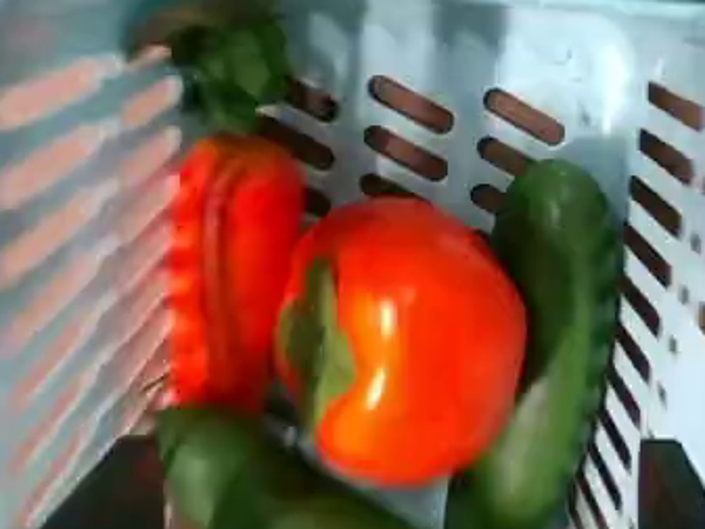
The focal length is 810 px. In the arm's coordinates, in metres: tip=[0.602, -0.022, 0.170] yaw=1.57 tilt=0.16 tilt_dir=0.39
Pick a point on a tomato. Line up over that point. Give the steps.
Tomato: pixel (402, 320)
Going straight down, the gripper lands at: (404, 283)
Offset right in the picture: about 0.000 m
Offset up in the picture: about -0.010 m
Picture right, in the arm's axes = (cos(yaw), sin(yaw)) = (cos(1.57), sin(1.57)) = (0.001, 1.000)
Picture up, in the arm's axes = (-sin(yaw), cos(yaw)) = (-1.000, 0.001)
Move = offset right * picture right + offset up * picture up = 0.000 * (0.001, 1.000) + (-0.010) * (-1.000, 0.001) = (0.010, 0.000) m
New position = tip + move = (0.602, -0.022) + (0.010, 0.000) = (0.612, -0.022) m
Length of the move = sqrt(0.010^2 + 0.000^2) = 0.010 m
Lined up already (within 0.02 m)? 0.010 < 0.02, so yes
